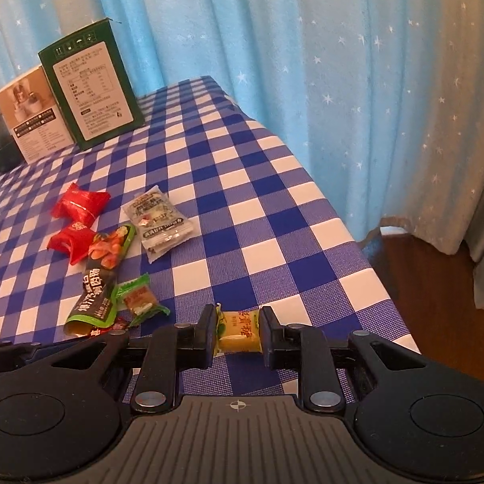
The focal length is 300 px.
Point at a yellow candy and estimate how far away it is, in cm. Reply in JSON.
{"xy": [238, 330], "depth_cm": 12.9}
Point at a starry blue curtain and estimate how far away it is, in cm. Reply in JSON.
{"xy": [318, 65], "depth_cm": 63.6}
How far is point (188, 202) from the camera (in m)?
0.288
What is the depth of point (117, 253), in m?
0.234
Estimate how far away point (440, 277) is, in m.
0.972
